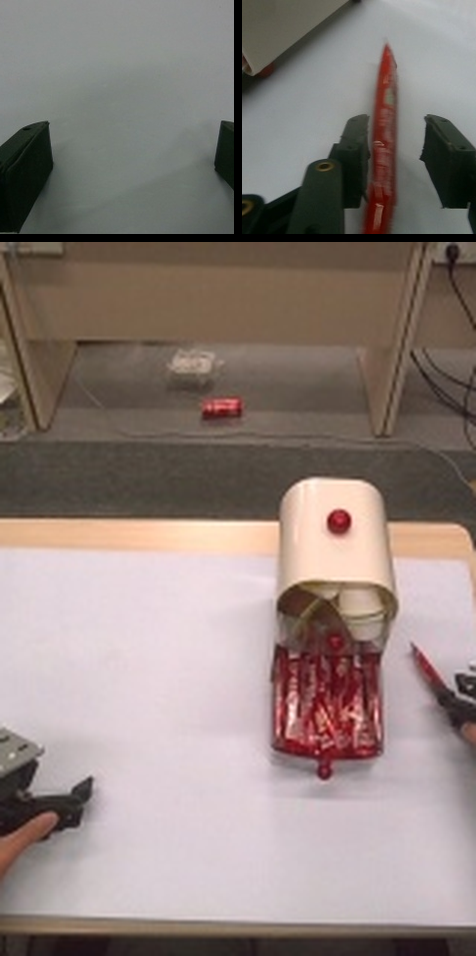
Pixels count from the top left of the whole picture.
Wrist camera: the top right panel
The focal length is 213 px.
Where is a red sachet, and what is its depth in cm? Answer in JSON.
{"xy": [383, 132], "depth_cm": 10.1}
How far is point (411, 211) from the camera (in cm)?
11.2
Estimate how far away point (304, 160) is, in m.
0.121
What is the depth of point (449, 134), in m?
0.080
